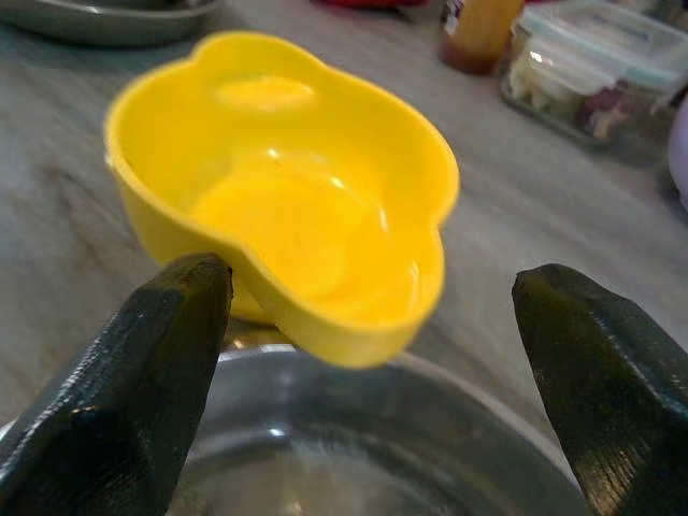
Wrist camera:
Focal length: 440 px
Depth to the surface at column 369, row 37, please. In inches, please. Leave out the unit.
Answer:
13.6
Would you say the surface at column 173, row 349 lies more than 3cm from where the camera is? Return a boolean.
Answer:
true
